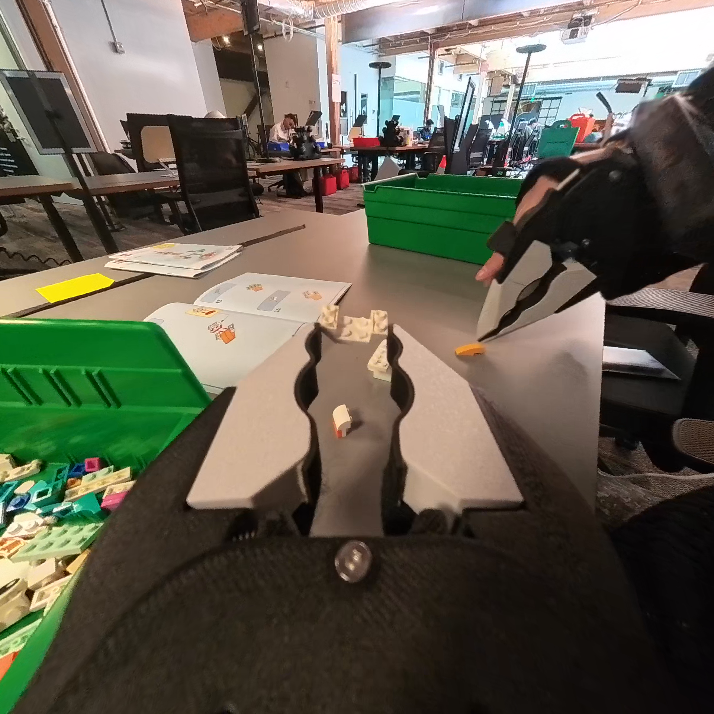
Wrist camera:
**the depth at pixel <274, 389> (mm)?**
Roughly 93 mm from the viewpoint.

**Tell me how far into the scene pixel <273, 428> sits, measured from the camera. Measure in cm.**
8 cm.

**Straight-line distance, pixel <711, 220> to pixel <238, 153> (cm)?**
Close to 239 cm.

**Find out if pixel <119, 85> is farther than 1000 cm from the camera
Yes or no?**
no

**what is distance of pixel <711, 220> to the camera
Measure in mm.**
About 132 mm from the camera.

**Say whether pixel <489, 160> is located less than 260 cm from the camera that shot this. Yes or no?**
no

